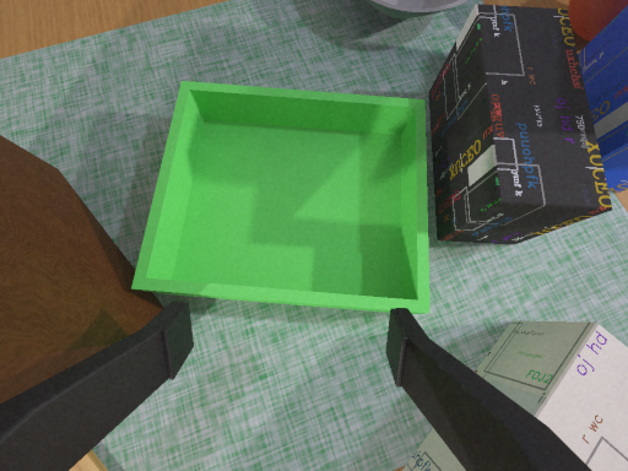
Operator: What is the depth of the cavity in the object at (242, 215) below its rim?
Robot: around 30 mm
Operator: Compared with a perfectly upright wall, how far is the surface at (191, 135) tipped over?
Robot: around 0 deg
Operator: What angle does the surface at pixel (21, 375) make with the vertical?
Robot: around 0 deg
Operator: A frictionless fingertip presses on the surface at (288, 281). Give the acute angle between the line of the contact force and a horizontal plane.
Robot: around 90 deg
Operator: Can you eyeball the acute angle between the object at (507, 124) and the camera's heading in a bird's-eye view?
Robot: around 0 deg
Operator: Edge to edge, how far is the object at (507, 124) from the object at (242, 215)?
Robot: around 18 mm
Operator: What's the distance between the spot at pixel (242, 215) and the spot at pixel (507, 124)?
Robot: around 161 mm
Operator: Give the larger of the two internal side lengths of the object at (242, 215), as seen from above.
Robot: around 147 mm
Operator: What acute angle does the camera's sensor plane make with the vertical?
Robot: around 75 deg
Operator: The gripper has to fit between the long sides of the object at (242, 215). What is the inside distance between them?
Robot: around 122 mm
